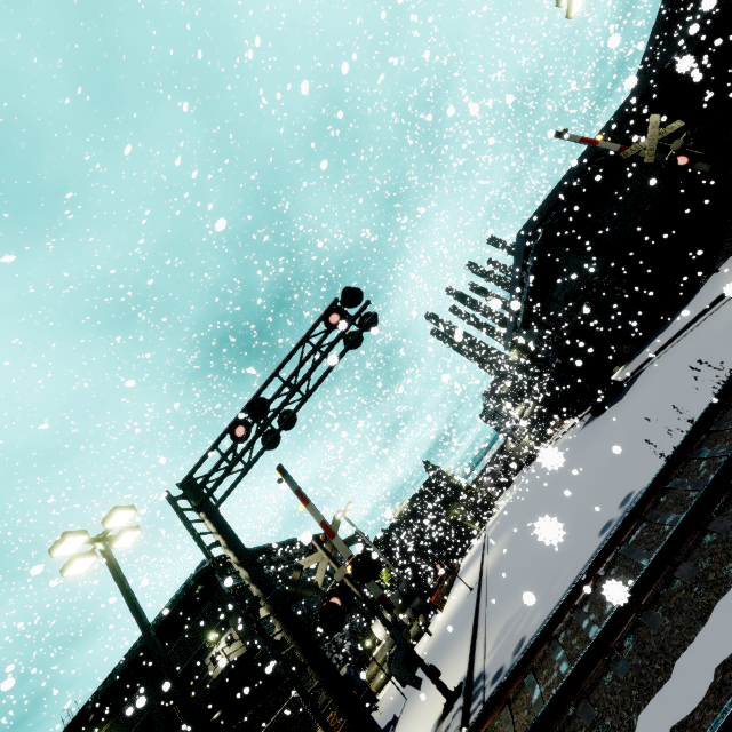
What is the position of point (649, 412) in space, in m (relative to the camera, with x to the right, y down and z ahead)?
(9.70, 1.59, 12.55)

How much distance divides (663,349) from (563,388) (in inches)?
229

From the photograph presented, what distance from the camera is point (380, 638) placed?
3409 cm

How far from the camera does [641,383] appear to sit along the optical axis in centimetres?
1836

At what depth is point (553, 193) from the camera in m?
25.4

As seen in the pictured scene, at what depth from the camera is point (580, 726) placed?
4.21 metres

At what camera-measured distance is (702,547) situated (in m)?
4.48

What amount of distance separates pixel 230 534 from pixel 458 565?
1539 inches

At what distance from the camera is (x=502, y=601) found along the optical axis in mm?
12797

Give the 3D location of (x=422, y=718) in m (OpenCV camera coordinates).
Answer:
(1.57, 9.81, 10.17)

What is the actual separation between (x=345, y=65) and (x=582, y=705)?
8.65 m

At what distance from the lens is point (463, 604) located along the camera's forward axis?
1864 cm

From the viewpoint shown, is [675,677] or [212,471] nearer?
[675,677]

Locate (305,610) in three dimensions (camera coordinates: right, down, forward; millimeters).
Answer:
(-5194, 21121, 31656)

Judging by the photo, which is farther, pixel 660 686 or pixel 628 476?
pixel 628 476

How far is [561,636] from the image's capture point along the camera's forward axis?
20.8ft

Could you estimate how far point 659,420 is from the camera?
10656mm

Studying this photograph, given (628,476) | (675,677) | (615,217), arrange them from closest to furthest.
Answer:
(675,677) → (628,476) → (615,217)

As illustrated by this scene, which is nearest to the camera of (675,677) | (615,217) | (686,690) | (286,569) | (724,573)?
(686,690)

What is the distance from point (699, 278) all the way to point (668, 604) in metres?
25.2

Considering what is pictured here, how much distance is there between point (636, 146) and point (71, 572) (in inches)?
856

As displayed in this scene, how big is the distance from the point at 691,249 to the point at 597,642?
2685 cm
